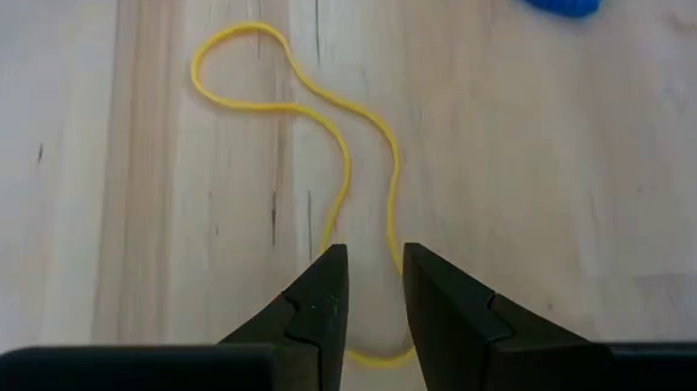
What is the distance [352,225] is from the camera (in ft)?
0.428

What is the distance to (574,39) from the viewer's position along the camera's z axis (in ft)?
0.464

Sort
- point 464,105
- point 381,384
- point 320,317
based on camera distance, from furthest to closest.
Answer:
point 464,105 → point 381,384 → point 320,317

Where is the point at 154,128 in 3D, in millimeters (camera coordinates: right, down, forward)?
(-73, -25, 147)

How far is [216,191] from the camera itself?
0.452ft

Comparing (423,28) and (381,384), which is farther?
(423,28)

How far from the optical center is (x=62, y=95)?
6.07 inches

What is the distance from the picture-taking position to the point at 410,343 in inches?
4.68

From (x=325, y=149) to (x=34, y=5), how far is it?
147mm

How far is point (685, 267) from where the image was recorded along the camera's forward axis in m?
0.118

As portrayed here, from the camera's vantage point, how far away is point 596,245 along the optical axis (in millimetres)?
122

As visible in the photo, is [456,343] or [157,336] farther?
[157,336]

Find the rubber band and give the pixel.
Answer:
(326, 123)

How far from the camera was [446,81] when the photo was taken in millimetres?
142

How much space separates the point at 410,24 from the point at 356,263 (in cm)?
9.2

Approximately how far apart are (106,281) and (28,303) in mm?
28

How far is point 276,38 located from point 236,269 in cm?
8.9

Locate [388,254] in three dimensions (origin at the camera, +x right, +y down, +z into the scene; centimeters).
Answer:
(1.3, 1.9, 12.7)
